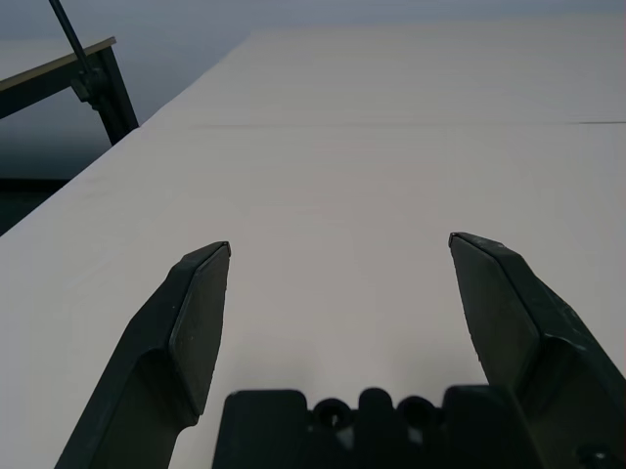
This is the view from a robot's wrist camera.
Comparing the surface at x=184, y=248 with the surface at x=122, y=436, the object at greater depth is the surface at x=184, y=248.
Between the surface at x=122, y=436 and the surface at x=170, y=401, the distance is 17 millimetres.
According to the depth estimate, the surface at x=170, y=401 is 84 millimetres from the camera.
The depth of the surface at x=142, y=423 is 74 millimetres.
